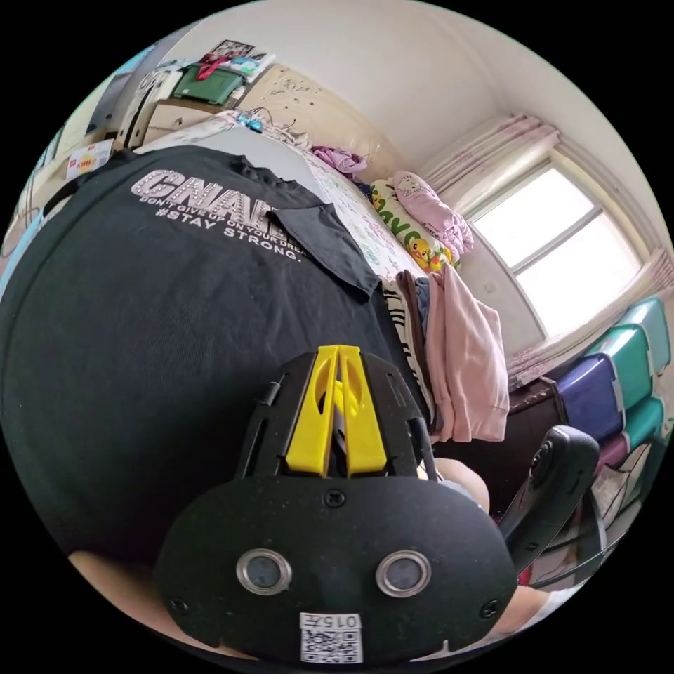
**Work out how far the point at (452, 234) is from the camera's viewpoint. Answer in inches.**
About 44.8 inches.

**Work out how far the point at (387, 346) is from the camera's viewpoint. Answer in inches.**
About 13.6 inches.

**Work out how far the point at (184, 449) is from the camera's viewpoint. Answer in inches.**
About 3.8 inches.

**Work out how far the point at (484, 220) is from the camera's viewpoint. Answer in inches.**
About 61.9 inches.

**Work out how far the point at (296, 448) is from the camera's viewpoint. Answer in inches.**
About 2.6 inches.

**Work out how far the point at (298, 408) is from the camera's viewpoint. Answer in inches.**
About 3.2 inches.

